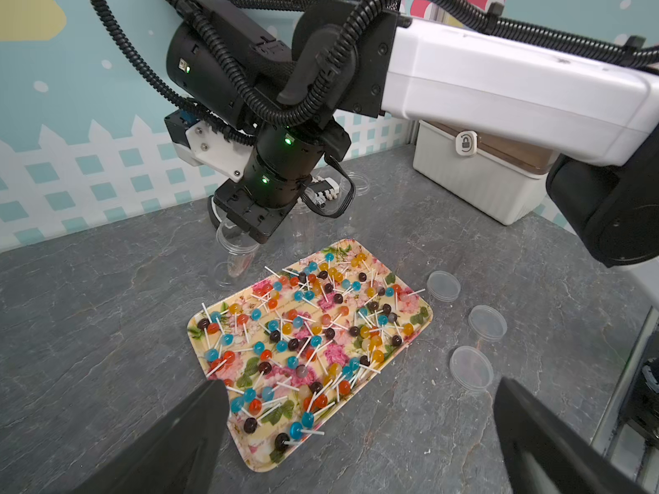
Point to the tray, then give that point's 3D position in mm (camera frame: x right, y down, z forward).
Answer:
(421, 314), at (143, 97, 417)

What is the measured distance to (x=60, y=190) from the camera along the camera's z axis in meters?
0.53

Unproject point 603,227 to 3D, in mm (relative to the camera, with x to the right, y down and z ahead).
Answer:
(215, -14, 196)

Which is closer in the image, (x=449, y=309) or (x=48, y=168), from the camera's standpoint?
(x=449, y=309)

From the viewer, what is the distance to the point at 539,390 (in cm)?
34.3

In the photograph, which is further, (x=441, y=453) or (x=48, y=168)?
(x=48, y=168)

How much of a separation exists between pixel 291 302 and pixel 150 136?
0.41 m

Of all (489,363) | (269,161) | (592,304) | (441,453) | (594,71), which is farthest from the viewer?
(592,304)

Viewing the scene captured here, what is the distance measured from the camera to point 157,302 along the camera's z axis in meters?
0.43

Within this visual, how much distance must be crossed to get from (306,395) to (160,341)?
20.5 centimetres

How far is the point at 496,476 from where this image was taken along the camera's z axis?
11.06 inches

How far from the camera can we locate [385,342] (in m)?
0.38

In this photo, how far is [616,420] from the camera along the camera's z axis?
0.32 m

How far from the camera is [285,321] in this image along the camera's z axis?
0.40m

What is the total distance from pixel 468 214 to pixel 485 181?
78 millimetres

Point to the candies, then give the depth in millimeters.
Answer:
(294,345), 376 millimeters

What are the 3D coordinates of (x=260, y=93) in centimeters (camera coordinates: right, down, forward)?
(-5.1, -10.9, 21.4)

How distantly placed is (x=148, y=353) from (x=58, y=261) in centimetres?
25.0

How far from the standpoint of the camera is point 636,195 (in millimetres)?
172
